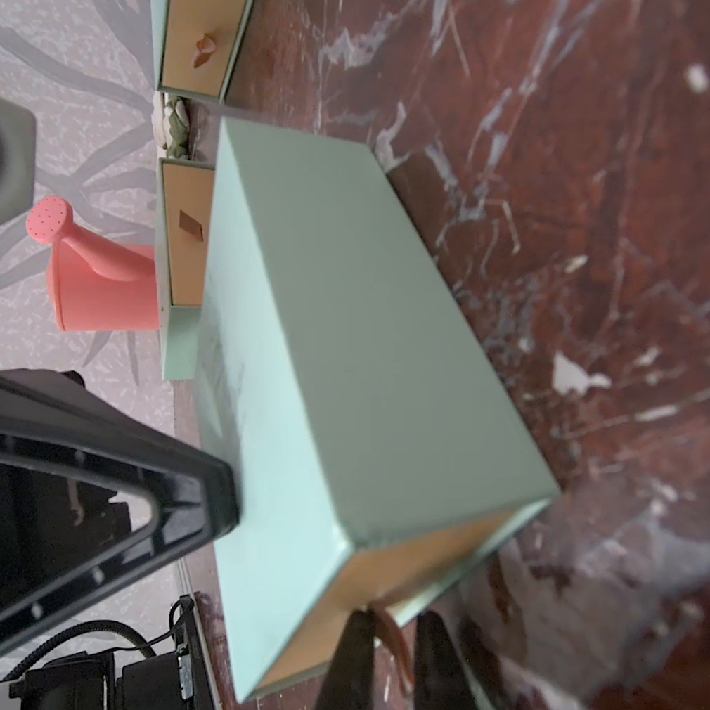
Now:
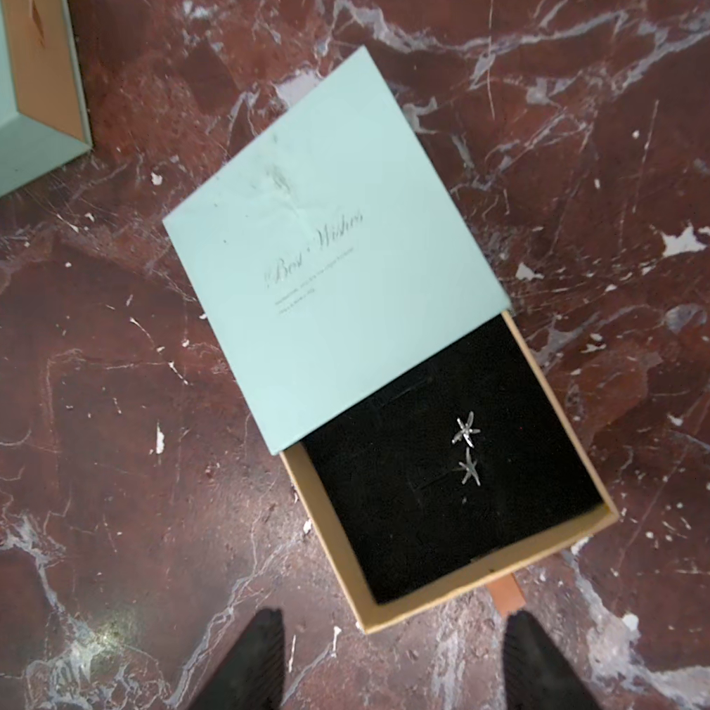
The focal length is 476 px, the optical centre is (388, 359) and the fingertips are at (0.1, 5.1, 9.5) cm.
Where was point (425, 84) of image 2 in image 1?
[390, 88]
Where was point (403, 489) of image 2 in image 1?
out of view
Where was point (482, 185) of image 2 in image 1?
[473, 212]
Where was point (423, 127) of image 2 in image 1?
[396, 156]
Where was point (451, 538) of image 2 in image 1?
out of view
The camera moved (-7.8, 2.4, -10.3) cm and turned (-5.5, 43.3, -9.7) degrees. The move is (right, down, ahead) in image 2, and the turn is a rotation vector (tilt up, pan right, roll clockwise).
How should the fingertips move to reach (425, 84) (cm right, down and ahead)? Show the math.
Match in image 1: (390, 88)
Lens distortion: small
Without the rotation = (390, 88) rotated by (5.5, -43.3, 9.7) degrees = (11, -113)
Disparity in x = 11 − 425 = -414 px
Pixels from centre = 11 − 388 = -377 px
Depth = (focal length × move right − pixels from centre × move ahead) ÷ disparity = (476 × (-7.8) − (-377) × (-10.3)) ÷ (-414) = (-3712.8 − 3883.1) ÷ (-414) = -7595.9 ÷ (-414) = 18.3 cm
Right of the camera ≈ 1.4 cm
Down from the camera ≈ -9.9 cm
From the fingertips = (right, down, depth) − fingertips = (1.4, -9.9, 18.3) − (0.1, 5.1, 9.5) = (1.3, -15.0, 8.8) cm
If I closed now, would that point be between the fingertips? no
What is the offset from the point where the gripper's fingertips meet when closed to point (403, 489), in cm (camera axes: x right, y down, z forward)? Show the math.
Match in image 1: out of view, so can't triangulate
Depth ≈ 16.5 cm
Right of the camera ≈ 0.5 cm
Down from the camera ≈ 4.2 cm
From the fingertips = (right, down, depth) − fingertips = (0.5, 4.2, 16.5) − (0.1, 5.1, 9.5) = (0.4, -0.9, 7.0) cm
If I closed now, would that point be between the fingertips? no
